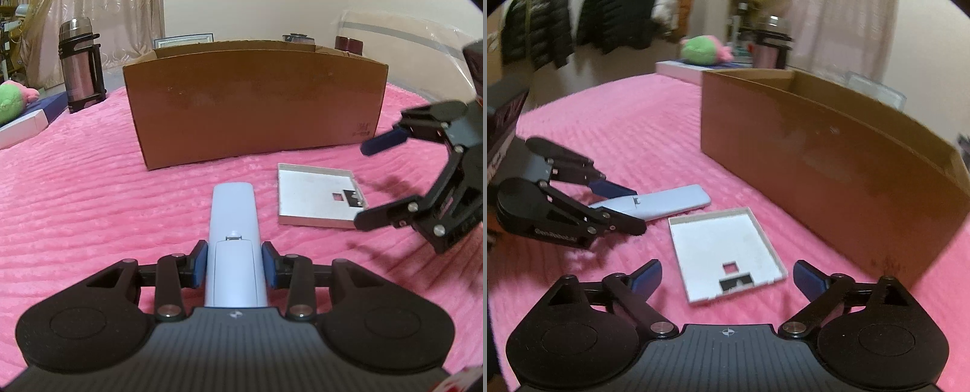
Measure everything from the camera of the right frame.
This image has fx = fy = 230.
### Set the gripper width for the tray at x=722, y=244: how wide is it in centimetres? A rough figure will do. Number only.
9

